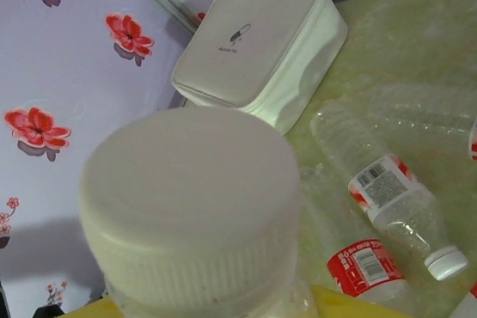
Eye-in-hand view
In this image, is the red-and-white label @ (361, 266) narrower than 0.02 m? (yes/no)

no

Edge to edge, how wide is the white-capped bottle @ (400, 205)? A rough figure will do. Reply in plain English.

The white-capped bottle @ (400, 205) is roughly 0.06 m across.

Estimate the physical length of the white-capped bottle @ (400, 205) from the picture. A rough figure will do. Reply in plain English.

The maximum extent of the white-capped bottle @ (400, 205) is roughly 0.23 m.

